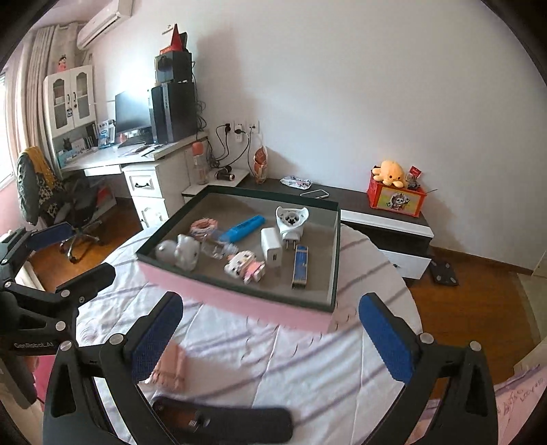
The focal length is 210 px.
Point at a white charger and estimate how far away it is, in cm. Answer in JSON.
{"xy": [272, 249], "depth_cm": 30.0}
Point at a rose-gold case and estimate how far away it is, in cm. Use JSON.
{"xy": [171, 369], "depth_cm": 16.4}
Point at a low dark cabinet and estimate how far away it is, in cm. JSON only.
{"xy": [357, 204], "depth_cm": 112.4}
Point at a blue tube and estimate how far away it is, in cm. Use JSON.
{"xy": [242, 229], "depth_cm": 37.4}
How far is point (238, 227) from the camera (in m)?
0.375
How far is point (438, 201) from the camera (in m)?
1.111
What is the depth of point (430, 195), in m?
1.111
